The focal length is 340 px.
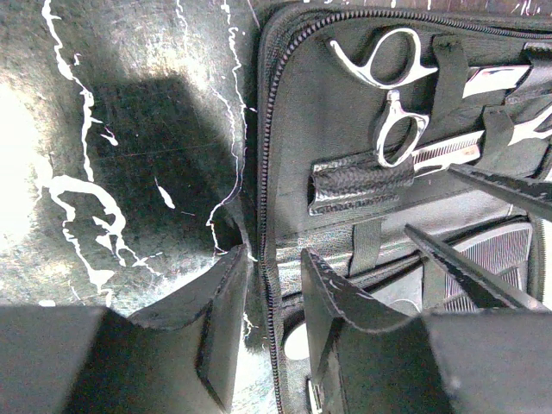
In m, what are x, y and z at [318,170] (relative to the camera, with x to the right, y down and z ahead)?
(0.018, -0.017, 0.143)

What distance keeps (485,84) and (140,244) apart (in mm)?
170

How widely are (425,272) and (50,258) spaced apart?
187mm

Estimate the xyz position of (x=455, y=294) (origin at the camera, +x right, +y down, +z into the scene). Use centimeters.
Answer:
(11.7, 5.5, 21.9)

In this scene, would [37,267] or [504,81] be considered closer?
[37,267]

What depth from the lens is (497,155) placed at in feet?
0.615

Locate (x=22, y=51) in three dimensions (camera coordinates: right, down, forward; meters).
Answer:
(-0.068, -0.042, 0.088)

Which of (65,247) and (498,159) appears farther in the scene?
(498,159)

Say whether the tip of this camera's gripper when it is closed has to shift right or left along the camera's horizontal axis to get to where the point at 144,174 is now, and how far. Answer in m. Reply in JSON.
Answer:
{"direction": "left", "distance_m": 0.044}

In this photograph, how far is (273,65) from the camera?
0.114 meters

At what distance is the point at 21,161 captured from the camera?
99 mm

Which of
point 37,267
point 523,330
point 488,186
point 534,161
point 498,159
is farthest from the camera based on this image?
point 534,161

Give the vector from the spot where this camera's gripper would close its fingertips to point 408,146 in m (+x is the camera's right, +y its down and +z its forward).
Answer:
(0.062, -0.048, 0.004)

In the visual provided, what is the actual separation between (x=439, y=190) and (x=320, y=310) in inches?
5.36

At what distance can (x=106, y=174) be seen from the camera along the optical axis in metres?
0.111

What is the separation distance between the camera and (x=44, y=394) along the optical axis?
2.9cm

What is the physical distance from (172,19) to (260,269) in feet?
0.340

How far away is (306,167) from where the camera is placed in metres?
0.140

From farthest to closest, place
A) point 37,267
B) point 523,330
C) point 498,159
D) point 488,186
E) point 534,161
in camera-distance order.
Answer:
point 534,161, point 498,159, point 488,186, point 37,267, point 523,330

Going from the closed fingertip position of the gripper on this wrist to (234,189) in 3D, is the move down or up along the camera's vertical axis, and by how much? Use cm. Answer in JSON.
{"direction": "up", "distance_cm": 2.8}

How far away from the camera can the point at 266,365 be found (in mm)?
199

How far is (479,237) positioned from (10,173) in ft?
0.803

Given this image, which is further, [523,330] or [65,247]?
[65,247]

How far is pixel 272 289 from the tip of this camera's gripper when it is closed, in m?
0.020

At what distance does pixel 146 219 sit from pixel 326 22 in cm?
9.4

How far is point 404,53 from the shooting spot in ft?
0.434

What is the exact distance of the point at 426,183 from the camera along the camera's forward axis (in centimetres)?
17.9
